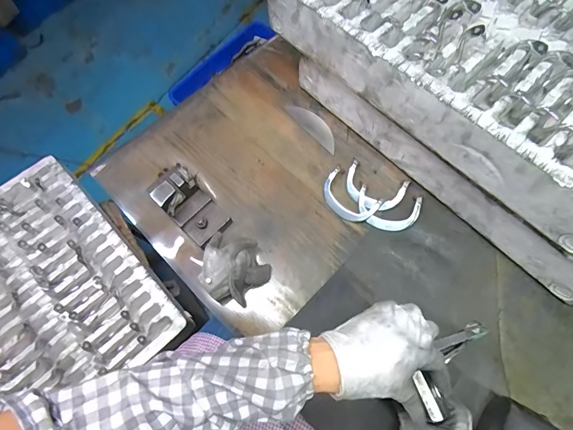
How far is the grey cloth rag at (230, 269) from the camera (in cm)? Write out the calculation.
Edges: (202, 261), (271, 277)
Real size ≈ 9.6 cm
Apparent size = √((271 − 202)² + (277 − 261)²) = 71 px
Focal length ≈ 360 px
Distance = focal length × real size / apparent size = 360 × 9.6 / 71 = 48.7 cm
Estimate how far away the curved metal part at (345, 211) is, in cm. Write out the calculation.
Edges: (326, 178), (372, 214)
Real size ≈ 9.1 cm
Apparent size = √((372 − 326)² + (214 − 178)²) = 58 px
Distance = focal length × real size / apparent size = 360 × 9.1 / 58 = 56.5 cm
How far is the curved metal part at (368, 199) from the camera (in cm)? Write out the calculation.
Edges: (346, 176), (402, 199)
Real size ≈ 9.5 cm
Apparent size = √((402 − 346)² + (199 − 176)²) = 61 px
Distance = focal length × real size / apparent size = 360 × 9.5 / 61 = 56.1 cm
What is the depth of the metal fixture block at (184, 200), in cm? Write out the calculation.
Edges: (163, 170), (222, 231)
Real size ≈ 12.2 cm
Apparent size = √((222 − 163)² + (231 − 170)²) = 85 px
Distance = focal length × real size / apparent size = 360 × 12.2 / 85 = 51.7 cm
